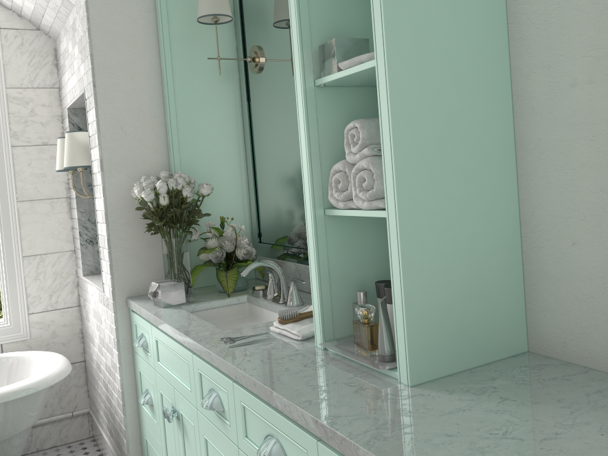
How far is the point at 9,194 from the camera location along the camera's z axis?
402 cm

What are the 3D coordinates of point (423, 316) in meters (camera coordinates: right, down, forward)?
(0.31, 0.23, 1.61)

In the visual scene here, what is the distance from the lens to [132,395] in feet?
10.7

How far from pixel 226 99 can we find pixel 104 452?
2374mm

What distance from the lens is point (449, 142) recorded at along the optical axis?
1.63 m

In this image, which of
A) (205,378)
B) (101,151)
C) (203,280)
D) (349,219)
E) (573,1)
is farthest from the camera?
(203,280)

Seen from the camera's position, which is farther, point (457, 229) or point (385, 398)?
point (457, 229)

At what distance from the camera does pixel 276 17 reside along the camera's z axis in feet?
9.69

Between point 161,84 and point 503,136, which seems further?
point 161,84

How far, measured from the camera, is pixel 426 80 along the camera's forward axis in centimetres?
158

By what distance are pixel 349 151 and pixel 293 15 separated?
0.49 metres

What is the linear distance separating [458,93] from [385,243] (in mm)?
634

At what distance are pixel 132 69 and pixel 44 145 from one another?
1289mm

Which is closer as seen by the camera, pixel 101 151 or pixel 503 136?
pixel 503 136

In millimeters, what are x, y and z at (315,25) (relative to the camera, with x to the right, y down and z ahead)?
(38, -651, 1928)

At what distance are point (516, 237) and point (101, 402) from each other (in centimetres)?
299

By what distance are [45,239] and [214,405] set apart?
257 cm

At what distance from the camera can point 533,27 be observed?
164cm

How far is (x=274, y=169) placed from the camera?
3.16 meters

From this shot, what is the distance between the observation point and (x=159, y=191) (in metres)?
2.93

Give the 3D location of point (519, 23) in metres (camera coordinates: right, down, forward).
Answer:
(0.61, -0.58, 1.68)

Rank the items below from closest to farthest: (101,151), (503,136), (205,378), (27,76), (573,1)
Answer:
(573,1) → (503,136) → (205,378) → (101,151) → (27,76)

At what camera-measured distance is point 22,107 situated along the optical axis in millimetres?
4030
